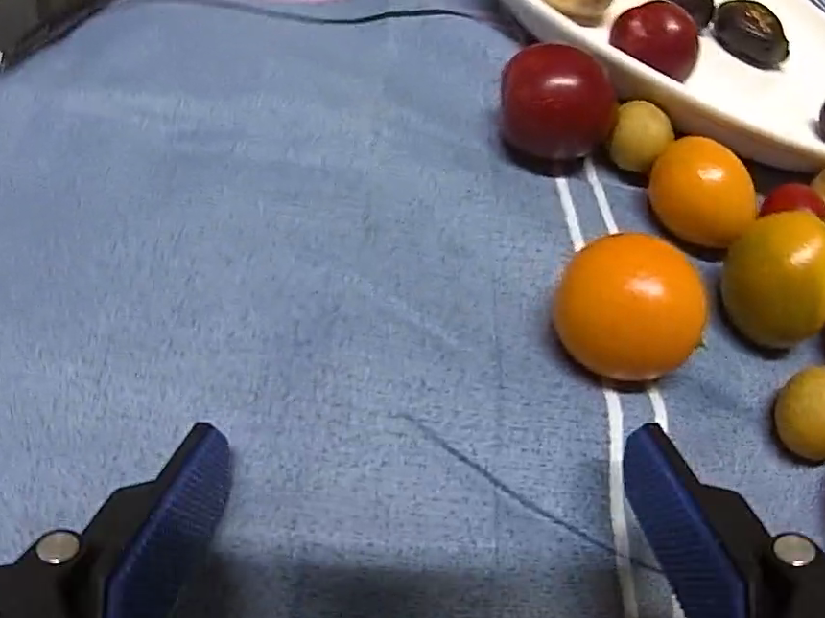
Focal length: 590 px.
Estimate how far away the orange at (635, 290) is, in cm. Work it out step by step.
Physical size ≈ 3.5 cm
Edge pixels: (608, 377), (653, 236)
Size in the image = √((653 - 608)² + (377 - 236)²) = 148 px
Distance = focal length × physical size / size in the image = 590 × 3.5 / 148 = 14.0 cm
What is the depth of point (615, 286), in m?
0.129
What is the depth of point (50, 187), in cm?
16.0
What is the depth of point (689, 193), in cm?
17.0
